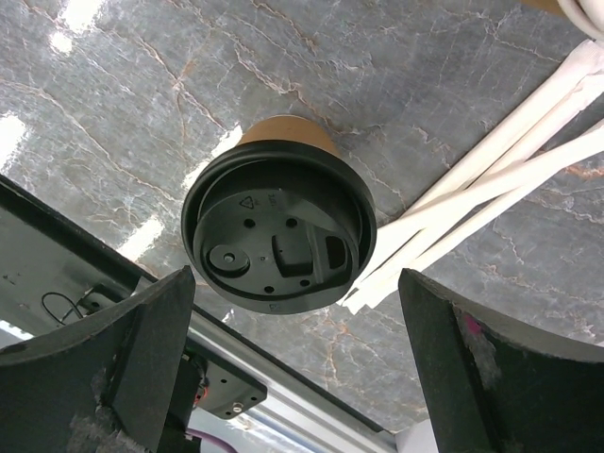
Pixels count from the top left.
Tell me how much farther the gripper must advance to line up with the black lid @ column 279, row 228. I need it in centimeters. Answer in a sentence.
Along the tool axis, the black lid @ column 279, row 228 sits beyond the tool tip by 1.6cm.
